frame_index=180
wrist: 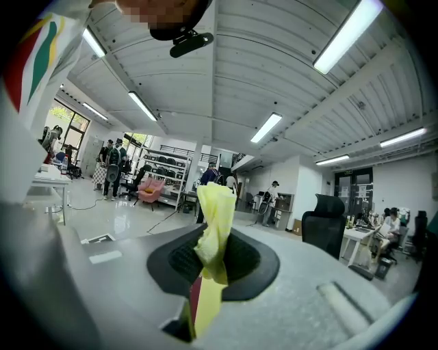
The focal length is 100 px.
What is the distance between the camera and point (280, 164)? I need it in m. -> roughly 3.96m
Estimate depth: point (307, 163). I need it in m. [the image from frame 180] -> roughly 3.04m
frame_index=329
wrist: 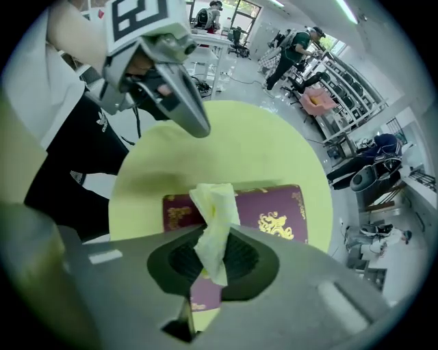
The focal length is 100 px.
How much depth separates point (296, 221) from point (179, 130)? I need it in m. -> roughly 0.07m
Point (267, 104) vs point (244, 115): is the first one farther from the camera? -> yep
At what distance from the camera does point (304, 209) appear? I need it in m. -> roughly 0.14m
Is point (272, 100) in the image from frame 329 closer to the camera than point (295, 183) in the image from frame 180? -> yep
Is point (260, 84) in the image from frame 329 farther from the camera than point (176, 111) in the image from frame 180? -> nope
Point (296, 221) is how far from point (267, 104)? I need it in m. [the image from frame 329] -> roughly 2.18m
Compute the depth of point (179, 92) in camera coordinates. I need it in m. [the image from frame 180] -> roughly 1.84m
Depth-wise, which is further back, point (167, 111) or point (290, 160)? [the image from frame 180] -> point (290, 160)
